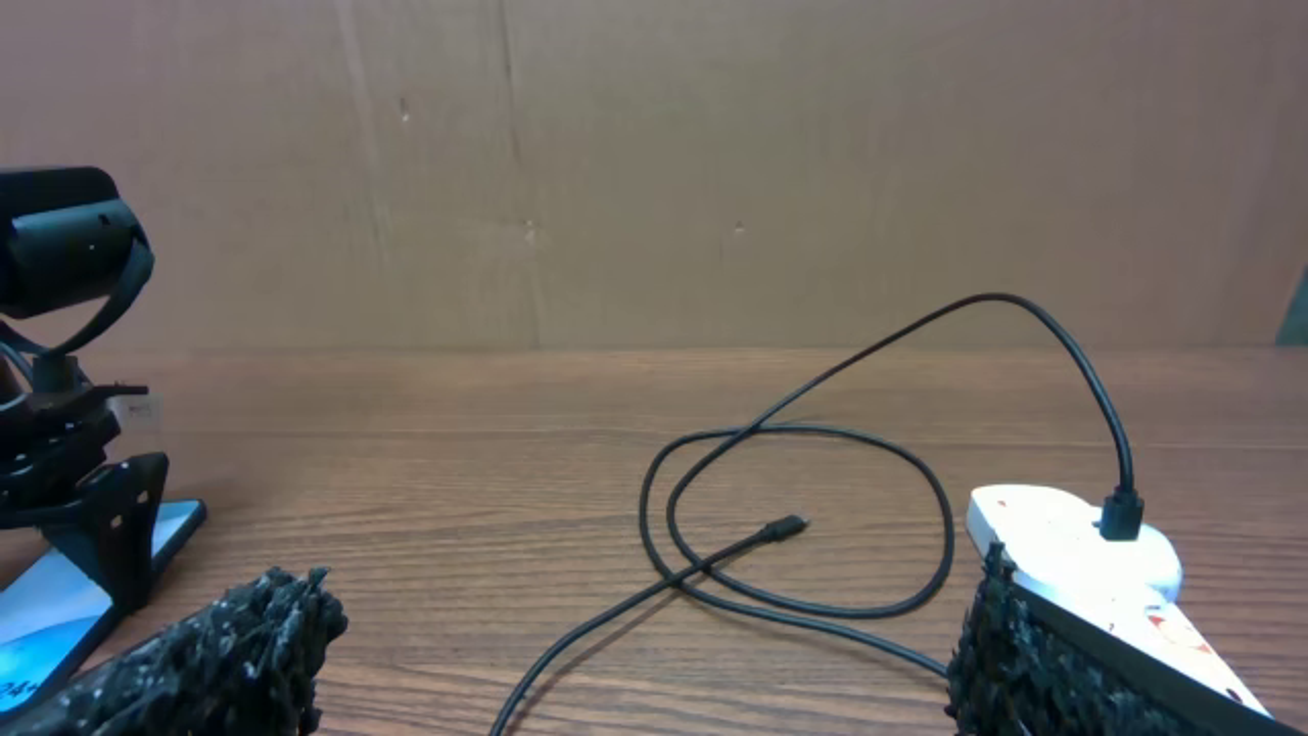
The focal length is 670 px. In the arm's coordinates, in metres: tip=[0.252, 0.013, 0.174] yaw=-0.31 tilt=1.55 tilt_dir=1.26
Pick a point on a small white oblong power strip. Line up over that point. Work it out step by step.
Small white oblong power strip: at (1053, 536)
Where the gripper would land: below the picture
Error right in the picture ≈ 0.176 m
Error up in the picture ≈ 0.165 m
Picture right, in the arm's axes = (cos(yaw), sin(yaw)) = (cos(-0.31), sin(-0.31)) = (0.952, -0.305)
Picture up, in the arm's axes = (-sin(yaw), cos(yaw)) = (0.305, 0.952)
Move = error right · picture right + error up · picture up = 0.176 · (0.952, -0.305) + 0.165 · (0.305, 0.952) = (0.218, 0.103) m
Target = tip + move = (0.252, 0.013) + (0.218, 0.103) = (0.470, 0.116) m
Length of the move = √(0.218² + 0.103²) = 0.241 m
Already lined up (within 0.02 m)? 0.241 ≥ 0.02, so no
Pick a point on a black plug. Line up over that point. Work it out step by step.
Black plug: at (1123, 510)
Where the gripper would land: below the picture
Error right in the picture ≈ 0.197 m
Error up in the picture ≈ 0.156 m
Picture right, in the arm's axes = (cos(yaw), sin(yaw)) = (cos(-0.31), sin(-0.31)) = (0.952, -0.305)
Picture up, in the arm's axes = (-sin(yaw), cos(yaw)) = (0.305, 0.952)
Move = error right · picture right + error up · picture up = 0.197 · (0.952, -0.305) + 0.156 · (0.305, 0.952) = (0.235, 0.088) m
Target = tip + move = (0.252, 0.013) + (0.235, 0.088) = (0.487, 0.101) m
Length of the move = √(0.235² + 0.088²) = 0.251 m
Already lined up (within 0.02 m)? 0.251 ≥ 0.02, so no
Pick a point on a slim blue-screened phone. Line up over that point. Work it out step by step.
Slim blue-screened phone: at (43, 610)
Where the gripper would land: below the picture
Error right in the picture ≈ -0.332 m
Error up in the picture ≈ 0.187 m
Picture right, in the arm's axes = (cos(yaw), sin(yaw)) = (cos(-0.31), sin(-0.31)) = (0.952, -0.305)
Picture up, in the arm's axes = (-sin(yaw), cos(yaw)) = (0.305, 0.952)
Move = error right · picture right + error up · picture up = -0.332 · (0.952, -0.305) + 0.187 · (0.305, 0.952) = (-0.259, 0.279) m
Target = tip + move = (0.252, 0.013) + (-0.259, 0.279) = (-0.007, 0.292) m
Length of the move = √((-0.259)² + 0.279²) = 0.381 m
Already lined up (within 0.02 m)? 0.381 ≥ 0.02, so no
